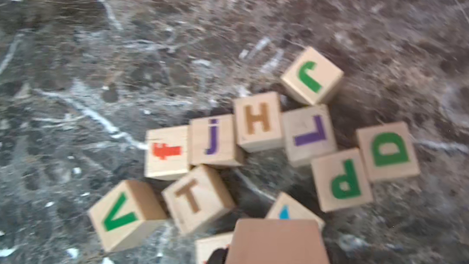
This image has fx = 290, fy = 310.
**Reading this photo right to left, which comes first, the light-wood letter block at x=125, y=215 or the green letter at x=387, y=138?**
The green letter

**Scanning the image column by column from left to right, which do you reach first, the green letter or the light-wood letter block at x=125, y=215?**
The light-wood letter block

